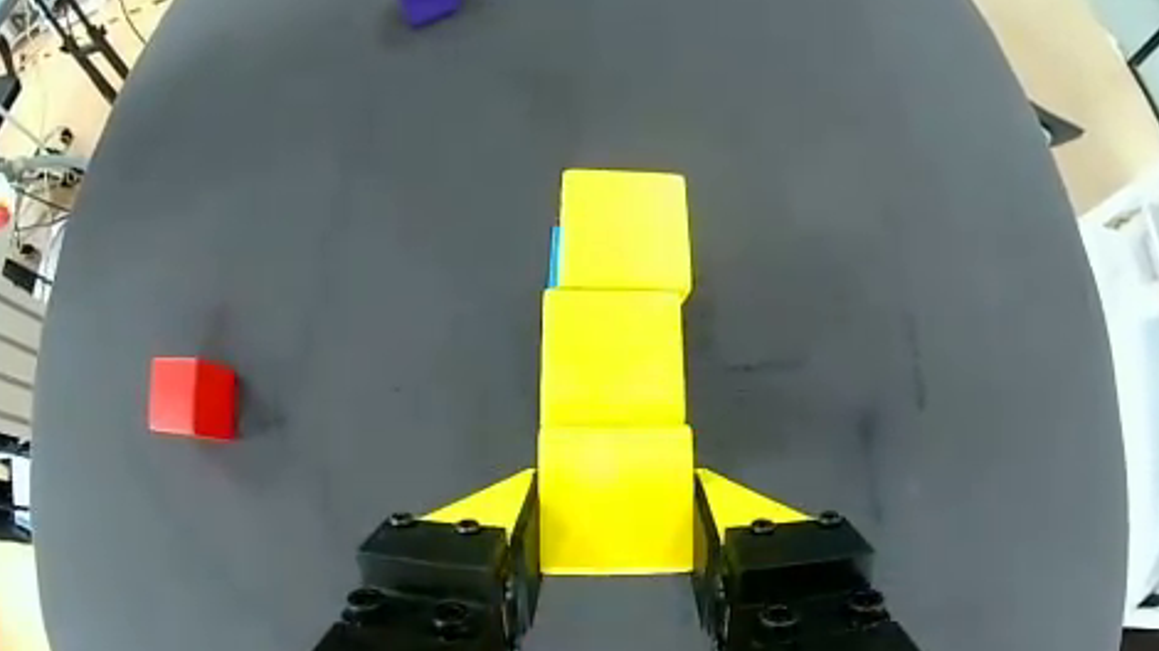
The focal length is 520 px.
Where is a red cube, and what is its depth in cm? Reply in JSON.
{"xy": [200, 417], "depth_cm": 14.5}
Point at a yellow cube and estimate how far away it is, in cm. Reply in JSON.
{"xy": [622, 218], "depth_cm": 12.1}
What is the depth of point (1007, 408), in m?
0.210
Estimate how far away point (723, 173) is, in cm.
23.3
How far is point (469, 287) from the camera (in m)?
0.202
